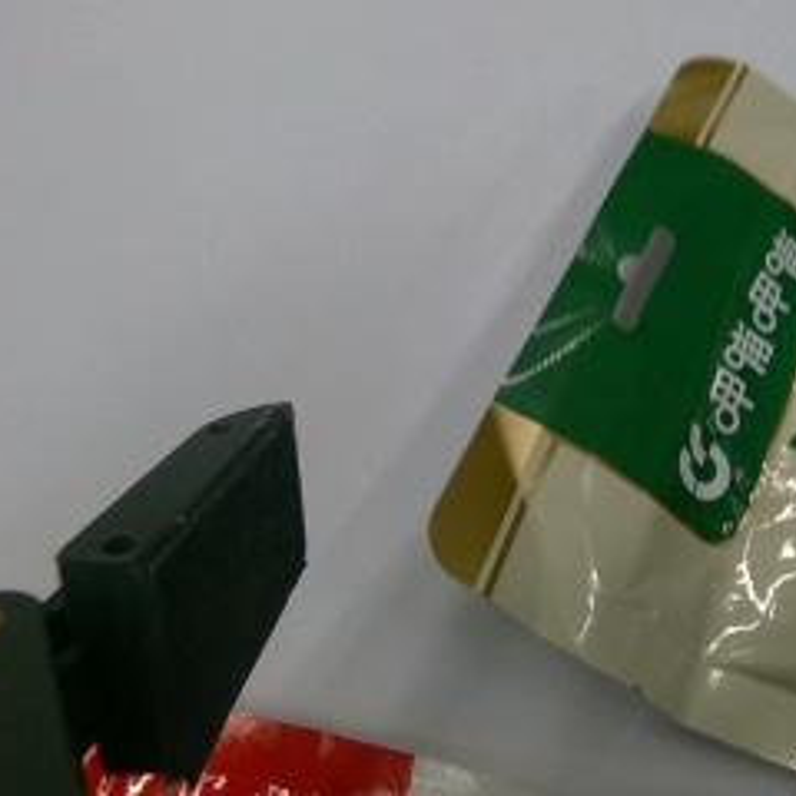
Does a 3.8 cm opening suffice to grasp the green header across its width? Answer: no
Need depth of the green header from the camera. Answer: 12.7 cm
